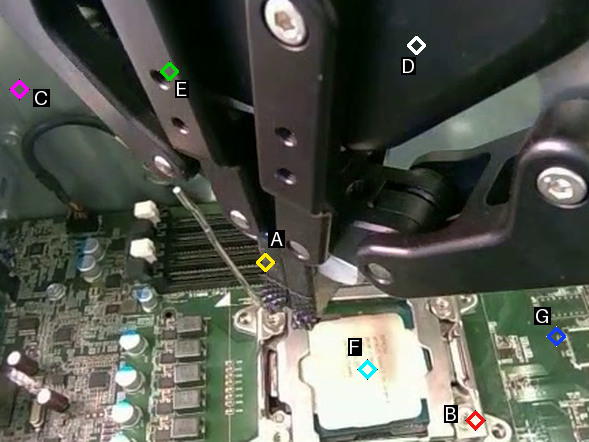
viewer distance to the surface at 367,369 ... 0.202 m
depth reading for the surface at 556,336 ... 0.211 m
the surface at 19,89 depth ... 0.206 m
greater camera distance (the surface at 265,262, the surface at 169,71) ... the surface at 265,262
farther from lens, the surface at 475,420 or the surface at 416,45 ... the surface at 475,420
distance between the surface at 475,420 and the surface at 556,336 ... 0.053 m
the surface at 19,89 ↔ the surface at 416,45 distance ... 0.182 m
